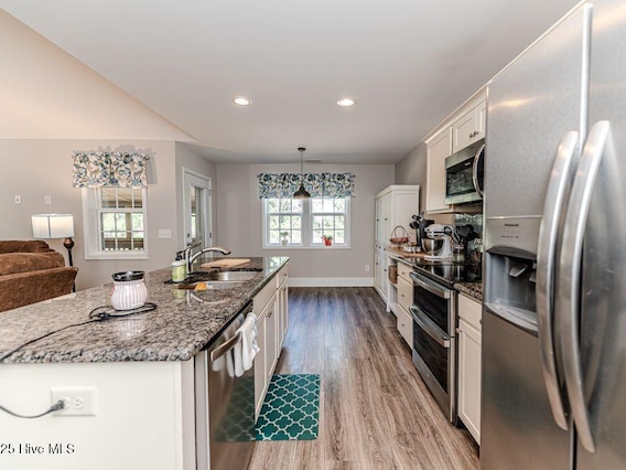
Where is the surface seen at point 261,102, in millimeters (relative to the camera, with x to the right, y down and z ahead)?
(-486, -1276, 2883)

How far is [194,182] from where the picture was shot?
500 cm

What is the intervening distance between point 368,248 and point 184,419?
529 cm

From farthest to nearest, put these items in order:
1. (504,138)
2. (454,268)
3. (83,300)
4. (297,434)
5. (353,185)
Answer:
1. (353,185)
2. (454,268)
3. (297,434)
4. (83,300)
5. (504,138)

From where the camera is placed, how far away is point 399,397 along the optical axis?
7.16ft

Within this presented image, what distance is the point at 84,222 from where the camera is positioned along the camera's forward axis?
14.8 feet

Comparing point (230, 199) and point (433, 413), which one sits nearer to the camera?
point (433, 413)

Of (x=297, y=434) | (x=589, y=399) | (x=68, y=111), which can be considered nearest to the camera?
(x=589, y=399)

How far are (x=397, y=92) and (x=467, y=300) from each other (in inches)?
74.6

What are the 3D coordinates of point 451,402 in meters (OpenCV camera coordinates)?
(0.87, 1.04, 1.82)

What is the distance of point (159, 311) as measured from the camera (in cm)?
127

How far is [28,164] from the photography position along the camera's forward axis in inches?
179

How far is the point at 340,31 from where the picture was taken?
1.80 m

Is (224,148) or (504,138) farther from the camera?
(224,148)

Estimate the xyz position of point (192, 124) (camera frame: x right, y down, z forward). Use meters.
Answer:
(-1.41, -1.31, 3.58)

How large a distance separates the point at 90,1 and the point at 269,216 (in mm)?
4567

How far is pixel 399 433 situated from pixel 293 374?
1.01m

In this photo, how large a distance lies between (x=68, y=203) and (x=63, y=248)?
0.68 meters

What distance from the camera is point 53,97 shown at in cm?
372

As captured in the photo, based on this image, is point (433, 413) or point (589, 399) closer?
point (589, 399)

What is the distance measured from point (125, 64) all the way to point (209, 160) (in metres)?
3.34

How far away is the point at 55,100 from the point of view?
3.77m

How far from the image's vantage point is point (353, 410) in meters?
2.05
